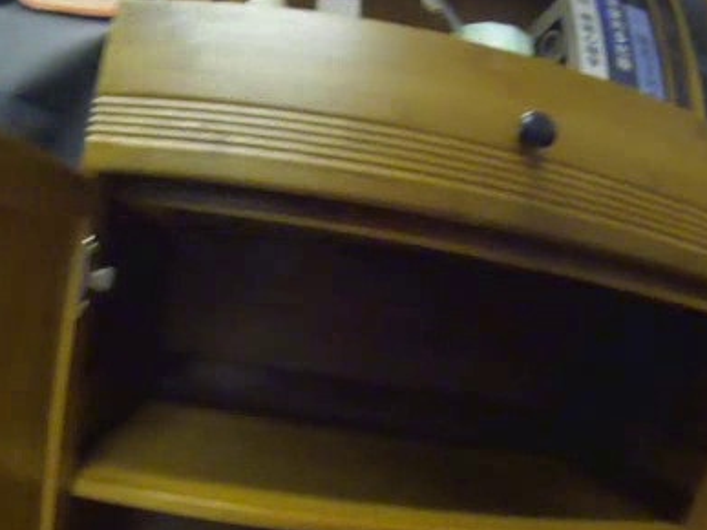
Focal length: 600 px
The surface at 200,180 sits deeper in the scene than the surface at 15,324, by 8.3 centimetres.
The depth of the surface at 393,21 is 76.3 centimetres.
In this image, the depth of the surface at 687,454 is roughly 45.0 centimetres.
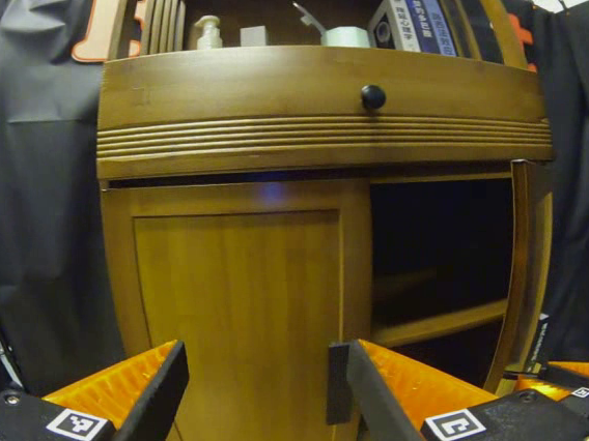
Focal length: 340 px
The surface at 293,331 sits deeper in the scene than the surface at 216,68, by 4.9 centimetres.
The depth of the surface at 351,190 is 32.1 centimetres.
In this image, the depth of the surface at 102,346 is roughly 64.0 centimetres.
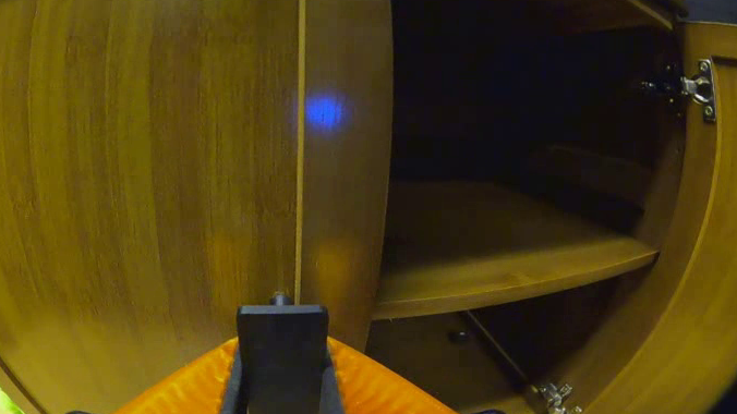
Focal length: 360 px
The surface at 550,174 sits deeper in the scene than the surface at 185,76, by 25.7 centimetres.
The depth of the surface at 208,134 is 11.6 centimetres.
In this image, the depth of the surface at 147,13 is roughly 9.2 centimetres.
